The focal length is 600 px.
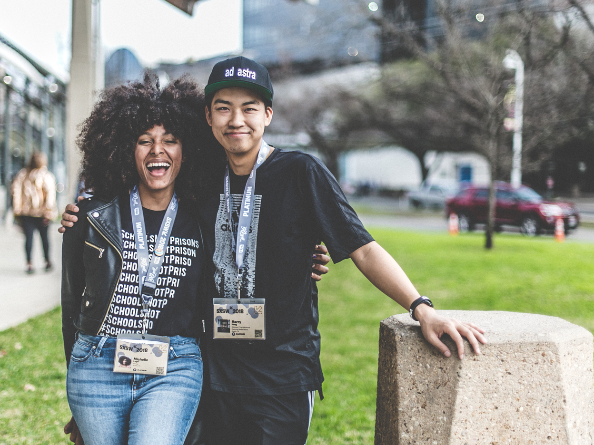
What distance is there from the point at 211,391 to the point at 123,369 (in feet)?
1.09

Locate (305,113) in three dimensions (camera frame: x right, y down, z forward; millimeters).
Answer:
(479, -5927, 32511)

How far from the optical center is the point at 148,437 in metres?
1.97

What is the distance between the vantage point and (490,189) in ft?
43.7

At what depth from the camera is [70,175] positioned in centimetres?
708

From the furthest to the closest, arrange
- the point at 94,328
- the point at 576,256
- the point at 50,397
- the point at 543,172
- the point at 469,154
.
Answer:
the point at 469,154, the point at 543,172, the point at 576,256, the point at 50,397, the point at 94,328

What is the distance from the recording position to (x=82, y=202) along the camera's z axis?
7.59 ft

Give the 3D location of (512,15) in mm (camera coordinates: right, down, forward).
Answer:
(4384, -4210, 12158)

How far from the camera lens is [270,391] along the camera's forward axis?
2114 mm

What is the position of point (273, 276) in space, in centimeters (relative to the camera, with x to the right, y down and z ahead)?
(-8, 20, 216)

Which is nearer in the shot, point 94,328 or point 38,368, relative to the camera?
point 94,328

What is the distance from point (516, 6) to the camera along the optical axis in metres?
11.5

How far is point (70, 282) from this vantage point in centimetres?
226

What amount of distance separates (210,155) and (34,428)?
2889 millimetres

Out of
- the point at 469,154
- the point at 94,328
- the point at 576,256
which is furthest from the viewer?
the point at 469,154

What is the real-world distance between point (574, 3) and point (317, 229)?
19.1 feet

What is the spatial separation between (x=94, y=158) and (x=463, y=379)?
65.5 inches

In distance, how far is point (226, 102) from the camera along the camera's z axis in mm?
2201

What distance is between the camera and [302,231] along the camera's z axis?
2.21 meters

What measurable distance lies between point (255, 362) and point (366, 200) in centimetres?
3744

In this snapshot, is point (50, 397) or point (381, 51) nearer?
point (50, 397)

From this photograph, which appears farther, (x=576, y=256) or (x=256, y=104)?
(x=576, y=256)

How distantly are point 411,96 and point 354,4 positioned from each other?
12.8 meters
